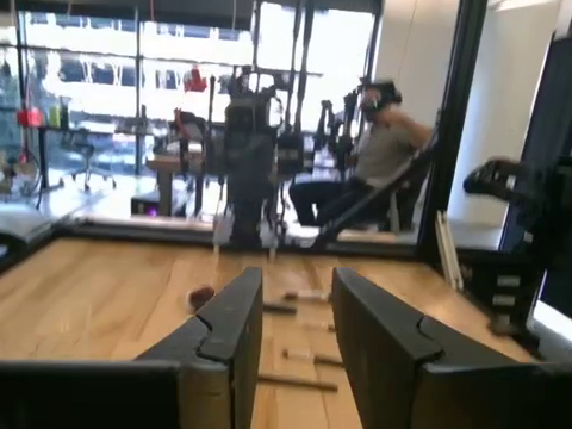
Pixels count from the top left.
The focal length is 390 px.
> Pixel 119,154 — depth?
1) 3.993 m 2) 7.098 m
1
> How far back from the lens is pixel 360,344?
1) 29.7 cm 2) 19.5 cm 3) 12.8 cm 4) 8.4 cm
4
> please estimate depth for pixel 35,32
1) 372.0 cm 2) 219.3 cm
1
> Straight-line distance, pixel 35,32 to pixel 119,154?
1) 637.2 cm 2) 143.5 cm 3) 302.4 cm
2
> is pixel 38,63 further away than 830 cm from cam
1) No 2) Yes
1
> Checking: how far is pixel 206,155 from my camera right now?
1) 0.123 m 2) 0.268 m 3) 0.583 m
3
